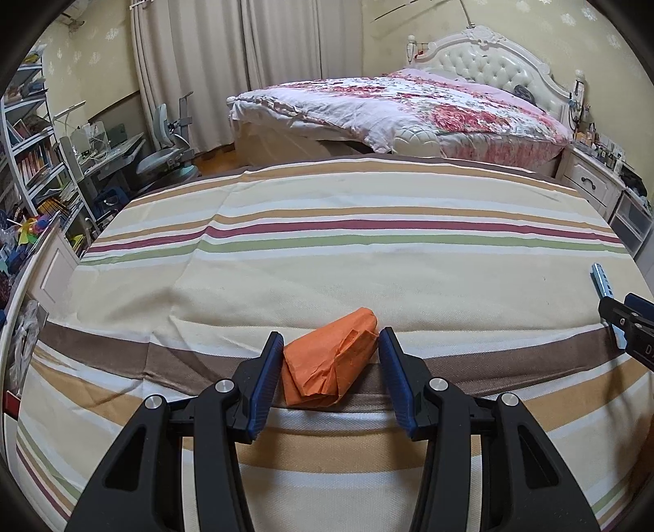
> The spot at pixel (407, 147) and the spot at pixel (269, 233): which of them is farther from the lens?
spot at pixel (407, 147)
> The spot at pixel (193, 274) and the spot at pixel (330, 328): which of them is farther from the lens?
spot at pixel (193, 274)
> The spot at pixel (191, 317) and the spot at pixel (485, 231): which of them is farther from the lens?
spot at pixel (485, 231)
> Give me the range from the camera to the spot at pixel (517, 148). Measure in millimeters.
639
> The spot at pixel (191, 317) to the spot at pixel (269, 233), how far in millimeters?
93
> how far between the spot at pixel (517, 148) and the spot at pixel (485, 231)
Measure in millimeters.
825
